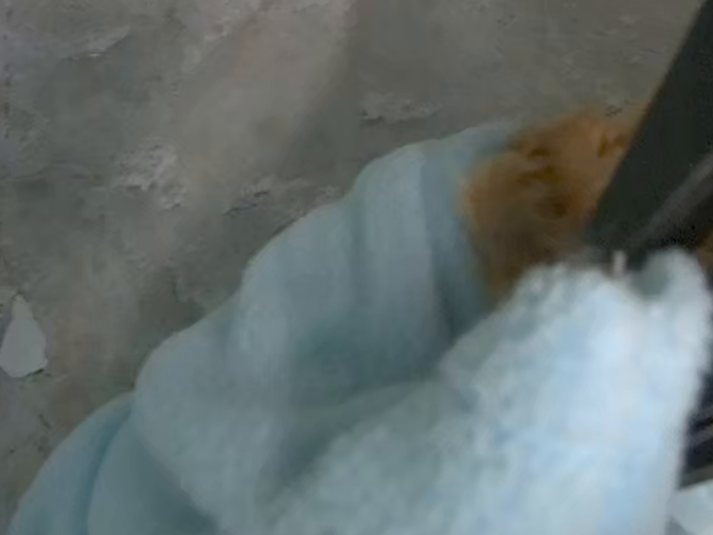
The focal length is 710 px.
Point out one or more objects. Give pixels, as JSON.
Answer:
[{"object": "light blue shirt", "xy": [368, 497]}]

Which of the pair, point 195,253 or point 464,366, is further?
point 195,253

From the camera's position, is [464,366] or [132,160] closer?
[464,366]

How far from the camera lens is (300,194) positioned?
0.22 metres

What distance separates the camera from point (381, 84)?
21.2cm

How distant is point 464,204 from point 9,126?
7.35 inches

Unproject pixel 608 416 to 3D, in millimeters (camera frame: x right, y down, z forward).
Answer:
(22, 12, 61)

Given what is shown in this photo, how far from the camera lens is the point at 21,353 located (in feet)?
0.78

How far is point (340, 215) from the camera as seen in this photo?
10.8 cm

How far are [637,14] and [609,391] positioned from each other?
164 mm

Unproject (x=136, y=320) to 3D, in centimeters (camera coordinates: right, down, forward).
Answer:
(-5.8, 1.2, 22.9)

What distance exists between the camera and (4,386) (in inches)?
9.40

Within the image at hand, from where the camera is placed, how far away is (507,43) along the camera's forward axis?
0.20 metres

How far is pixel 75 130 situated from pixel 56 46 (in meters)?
0.03

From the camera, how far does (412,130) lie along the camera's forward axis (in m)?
0.21

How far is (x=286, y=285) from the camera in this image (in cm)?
10.6

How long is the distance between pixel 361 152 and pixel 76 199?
0.09 meters

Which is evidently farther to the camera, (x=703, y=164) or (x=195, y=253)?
(x=195, y=253)
